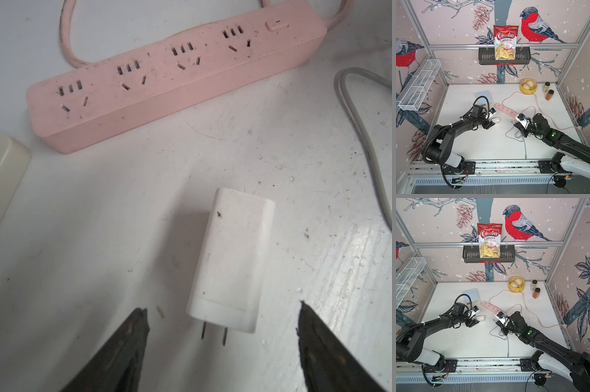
[request] Is the pink power strip at (177, 77) leftwards compared to the claw?
[reply] yes
[request] Operator here: in the gripper camera, should I jog up or down to aim at the white charger at (229, 261)?
[reply] It has to go up to point at the white charger at (229, 261).
[request] How far ahead of the fingertips is the pink power strip at (177, 77), measured along the gripper's pointing direction, in cm?
[reply] Close to 11.4 cm.
[request] How far is the pink power strip at (177, 77) displaced vertically from the end effector's aim, in the end effector frame, in cm?
[reply] Target offset 8.5 cm up.
[request] Estimate the left/right move needed to align the gripper with the white charger at (229, 261). In cm, please.
[reply] For the white charger at (229, 261): 0.5 cm to the right.
